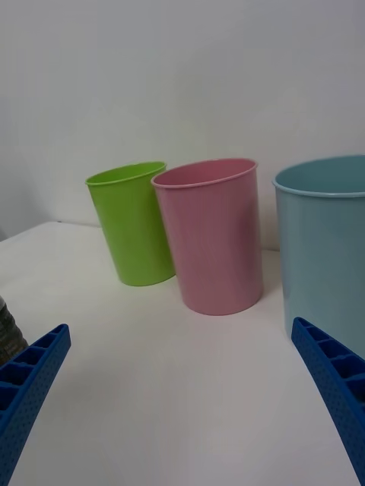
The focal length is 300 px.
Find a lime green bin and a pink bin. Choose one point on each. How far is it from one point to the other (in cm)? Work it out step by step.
Lime green bin: at (136, 222), depth ~ 55.3 cm
Pink bin: at (214, 236), depth ~ 42.4 cm
Gap in the image plane ~ 13.2 cm
Depth gap = 55.3 - 42.4 = 12.9 cm
Total distance = sqrt(gap in the image plane**2 + depth gap**2) = sqrt(13.2**2 + 12.9**2) = 18.5 cm
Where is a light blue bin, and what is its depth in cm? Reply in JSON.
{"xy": [325, 242], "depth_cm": 29.6}
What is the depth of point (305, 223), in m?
0.302
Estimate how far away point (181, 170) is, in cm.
52.7
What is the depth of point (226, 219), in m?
0.414
